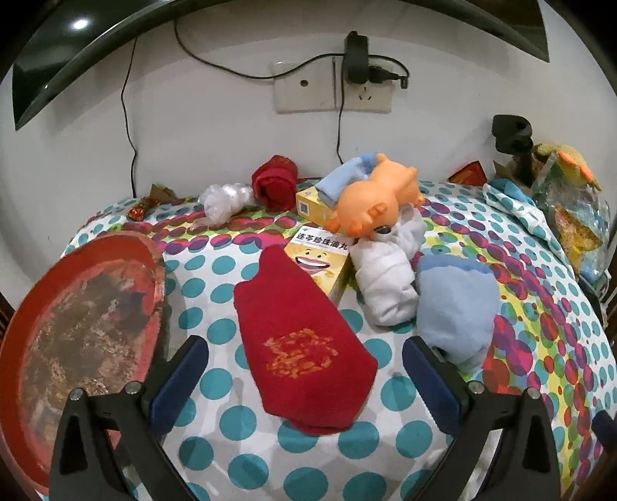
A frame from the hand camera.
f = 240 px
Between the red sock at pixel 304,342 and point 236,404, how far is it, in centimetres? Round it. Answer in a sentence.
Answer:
The distance from point 236,404 to the red sock at pixel 304,342 is 7 centimetres.
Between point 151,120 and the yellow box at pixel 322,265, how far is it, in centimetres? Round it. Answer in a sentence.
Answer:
The distance from the yellow box at pixel 322,265 to point 151,120 is 37 centimetres.
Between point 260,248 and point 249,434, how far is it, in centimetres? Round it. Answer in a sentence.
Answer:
The distance from point 249,434 to point 260,248 is 18 centimetres.
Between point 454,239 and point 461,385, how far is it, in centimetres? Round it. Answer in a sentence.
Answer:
The distance from point 461,385 to point 454,239 is 23 centimetres.
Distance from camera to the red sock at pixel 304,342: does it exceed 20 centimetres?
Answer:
no
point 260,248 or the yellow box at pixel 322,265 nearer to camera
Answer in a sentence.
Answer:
Out of point 260,248 and the yellow box at pixel 322,265, closest to the camera is the yellow box at pixel 322,265.
